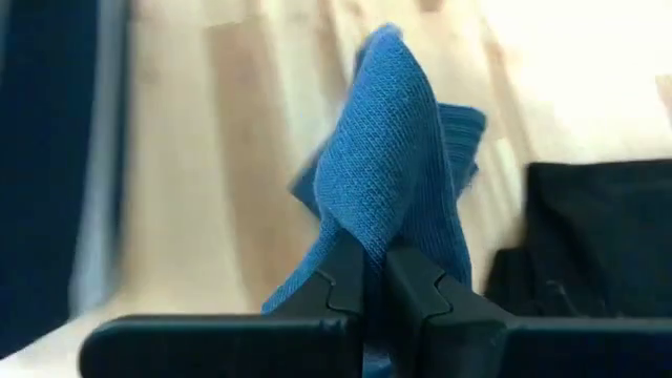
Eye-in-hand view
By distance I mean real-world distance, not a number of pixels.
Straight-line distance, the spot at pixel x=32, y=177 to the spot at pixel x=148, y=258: 72 mm.
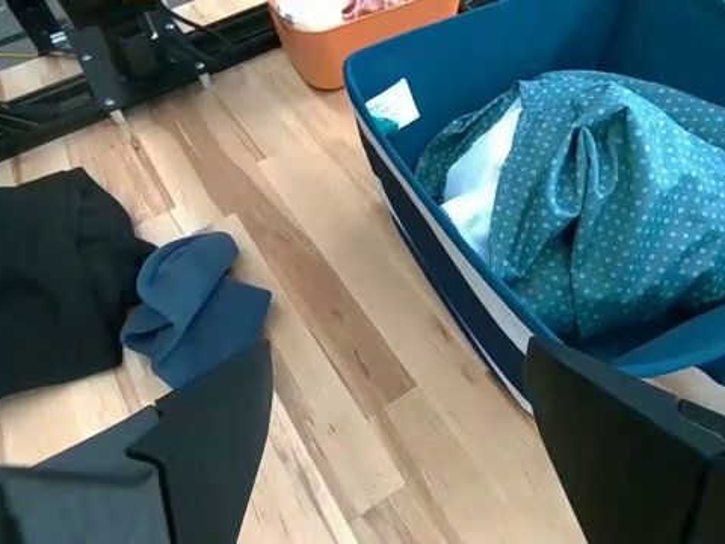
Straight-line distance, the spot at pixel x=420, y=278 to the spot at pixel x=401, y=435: 128 mm.
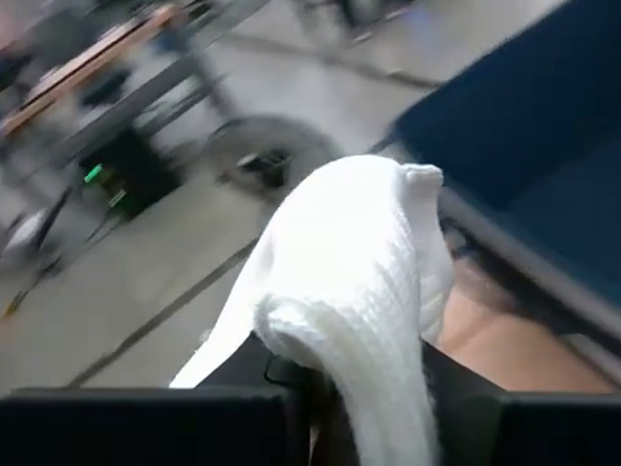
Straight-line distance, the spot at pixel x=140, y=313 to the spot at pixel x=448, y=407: 2306 mm.
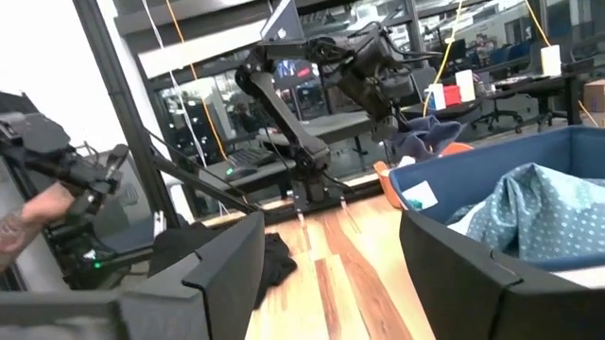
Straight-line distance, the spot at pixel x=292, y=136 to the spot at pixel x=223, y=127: 2890 mm.
